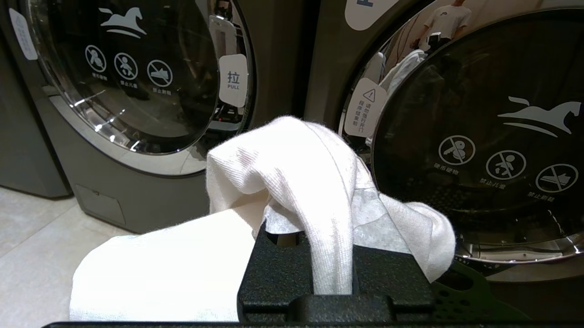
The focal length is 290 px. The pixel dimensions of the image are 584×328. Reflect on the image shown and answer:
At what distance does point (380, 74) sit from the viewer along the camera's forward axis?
443 millimetres

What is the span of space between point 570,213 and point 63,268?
3.789 feet

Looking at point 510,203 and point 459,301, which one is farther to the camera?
point 459,301

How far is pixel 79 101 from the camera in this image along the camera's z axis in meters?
0.67

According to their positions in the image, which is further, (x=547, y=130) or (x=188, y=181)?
(x=188, y=181)

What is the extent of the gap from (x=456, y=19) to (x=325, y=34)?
180 millimetres

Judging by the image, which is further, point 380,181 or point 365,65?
point 380,181

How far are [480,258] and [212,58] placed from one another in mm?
612

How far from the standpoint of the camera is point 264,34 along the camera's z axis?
49.1 centimetres

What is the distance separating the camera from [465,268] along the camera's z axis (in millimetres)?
546

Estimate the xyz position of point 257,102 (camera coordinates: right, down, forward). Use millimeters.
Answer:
(-68, -117, 564)

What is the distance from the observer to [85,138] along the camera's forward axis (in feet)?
2.36

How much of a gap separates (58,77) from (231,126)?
16.22 inches

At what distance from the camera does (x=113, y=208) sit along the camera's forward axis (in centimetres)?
86.9

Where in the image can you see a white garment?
(292, 182)

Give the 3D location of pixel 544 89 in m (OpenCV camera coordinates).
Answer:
(0.339, -0.100, 0.397)

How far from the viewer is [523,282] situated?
546mm

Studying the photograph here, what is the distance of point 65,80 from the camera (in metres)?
0.65
